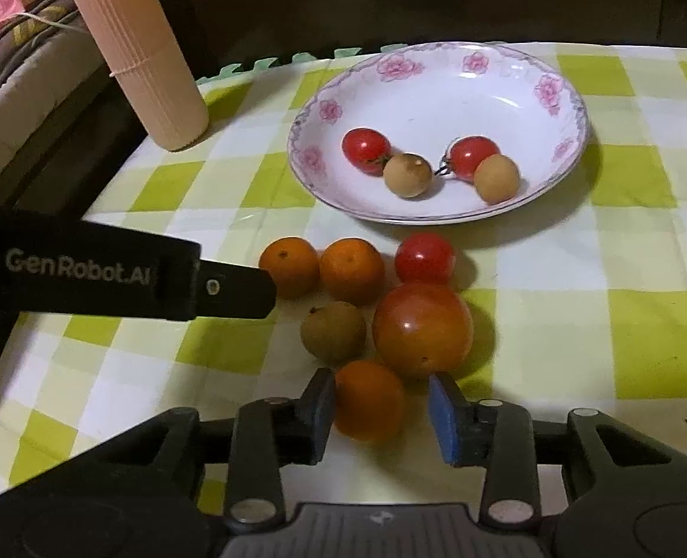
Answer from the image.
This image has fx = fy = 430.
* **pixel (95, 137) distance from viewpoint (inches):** 14.4
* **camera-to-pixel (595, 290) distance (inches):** 7.3
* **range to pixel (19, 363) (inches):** 10.1
